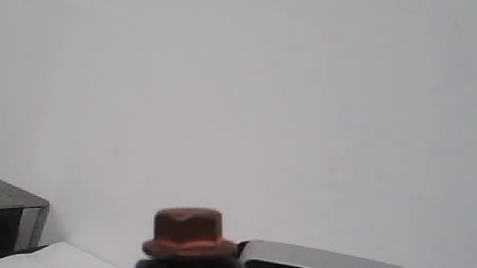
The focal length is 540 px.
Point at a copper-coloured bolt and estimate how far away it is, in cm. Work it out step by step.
Pixel: (186, 233)
Edges: (189, 208), (189, 257)
Apparent span = 257 - 208 = 49 px
Real span ~ 1.0 cm
Distance = focal length * real span / apparent span = 540 * 1.0 / 49 = 11.0 cm
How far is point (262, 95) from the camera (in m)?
0.776
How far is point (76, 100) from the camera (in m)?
0.897
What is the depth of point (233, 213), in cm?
79.0
